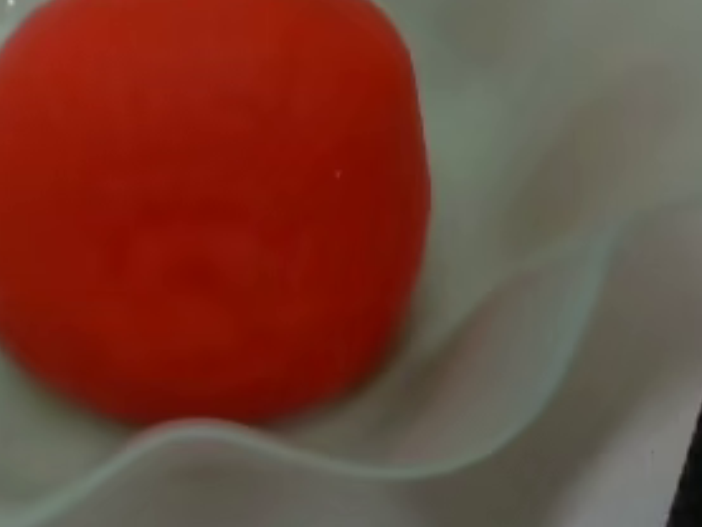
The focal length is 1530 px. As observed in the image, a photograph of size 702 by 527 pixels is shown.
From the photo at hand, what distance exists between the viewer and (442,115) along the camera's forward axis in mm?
319

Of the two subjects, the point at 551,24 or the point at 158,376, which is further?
the point at 551,24

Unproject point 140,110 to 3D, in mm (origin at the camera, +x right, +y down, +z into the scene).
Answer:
(-32, -23, 232)

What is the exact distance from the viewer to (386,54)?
0.25m

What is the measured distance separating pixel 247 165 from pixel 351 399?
54mm

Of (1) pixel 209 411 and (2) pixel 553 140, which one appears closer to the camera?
(1) pixel 209 411

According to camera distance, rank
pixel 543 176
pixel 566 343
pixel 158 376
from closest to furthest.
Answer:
pixel 566 343
pixel 158 376
pixel 543 176

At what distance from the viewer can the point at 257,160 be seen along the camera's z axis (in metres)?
0.23

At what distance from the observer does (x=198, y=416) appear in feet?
0.83

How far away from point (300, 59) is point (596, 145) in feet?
0.22

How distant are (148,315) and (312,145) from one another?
0.122ft

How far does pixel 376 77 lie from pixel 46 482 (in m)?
0.09

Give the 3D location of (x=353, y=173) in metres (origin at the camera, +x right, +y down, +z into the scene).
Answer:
(0.000, -0.014, 0.242)

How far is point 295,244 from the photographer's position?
0.24 meters

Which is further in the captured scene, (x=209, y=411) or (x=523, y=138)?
(x=523, y=138)

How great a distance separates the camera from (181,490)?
0.857 ft

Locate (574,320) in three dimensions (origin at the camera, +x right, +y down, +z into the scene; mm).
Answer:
(31, 8, 213)

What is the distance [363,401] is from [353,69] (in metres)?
0.06

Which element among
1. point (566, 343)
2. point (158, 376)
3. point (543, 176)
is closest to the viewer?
point (566, 343)

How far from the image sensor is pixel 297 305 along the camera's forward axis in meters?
0.24

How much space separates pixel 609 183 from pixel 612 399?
39 mm

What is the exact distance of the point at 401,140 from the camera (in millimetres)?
251

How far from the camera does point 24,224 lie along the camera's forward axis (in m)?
0.24
